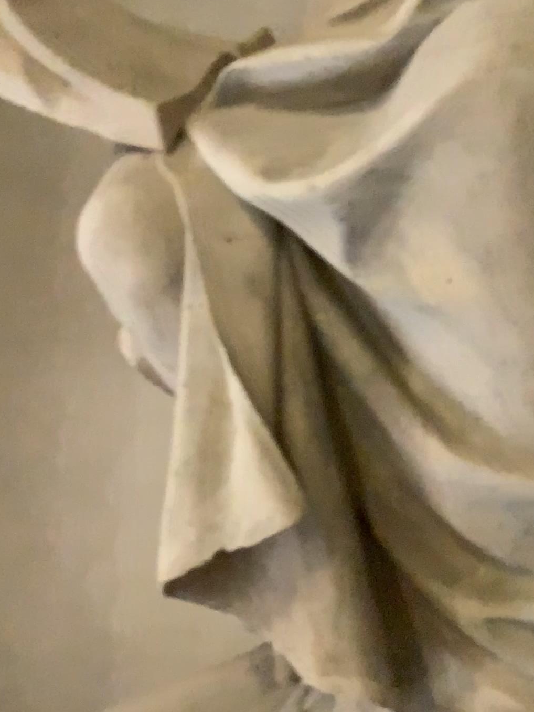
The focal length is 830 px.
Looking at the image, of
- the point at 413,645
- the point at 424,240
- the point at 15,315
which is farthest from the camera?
the point at 15,315

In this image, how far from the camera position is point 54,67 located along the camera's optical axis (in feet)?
4.67

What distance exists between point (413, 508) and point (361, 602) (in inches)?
6.8

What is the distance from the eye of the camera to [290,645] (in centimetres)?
123

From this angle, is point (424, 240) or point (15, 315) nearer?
point (424, 240)

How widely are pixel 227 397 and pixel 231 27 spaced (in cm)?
160

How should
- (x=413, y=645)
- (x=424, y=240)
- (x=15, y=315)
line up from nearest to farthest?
(x=424, y=240)
(x=413, y=645)
(x=15, y=315)

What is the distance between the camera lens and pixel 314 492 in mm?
1196

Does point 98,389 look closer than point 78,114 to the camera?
No

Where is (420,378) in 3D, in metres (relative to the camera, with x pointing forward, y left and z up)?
(1.18, -0.22, -0.03)

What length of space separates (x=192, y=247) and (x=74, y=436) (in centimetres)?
141

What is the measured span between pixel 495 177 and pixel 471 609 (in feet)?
2.13

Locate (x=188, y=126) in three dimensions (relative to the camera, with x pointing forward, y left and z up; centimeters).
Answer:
(135, 13, 37)

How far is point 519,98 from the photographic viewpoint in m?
0.95

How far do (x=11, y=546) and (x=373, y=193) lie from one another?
1824mm

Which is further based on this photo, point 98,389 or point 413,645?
point 98,389

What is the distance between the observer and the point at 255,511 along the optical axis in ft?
3.71

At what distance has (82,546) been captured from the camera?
2.48 meters

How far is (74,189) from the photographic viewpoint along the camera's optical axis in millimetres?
2671

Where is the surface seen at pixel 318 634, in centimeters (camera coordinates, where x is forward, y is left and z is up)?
(116, -7, -39)

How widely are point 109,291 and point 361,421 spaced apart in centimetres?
46

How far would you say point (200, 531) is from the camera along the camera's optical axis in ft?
3.92

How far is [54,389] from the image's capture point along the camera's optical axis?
99.1 inches
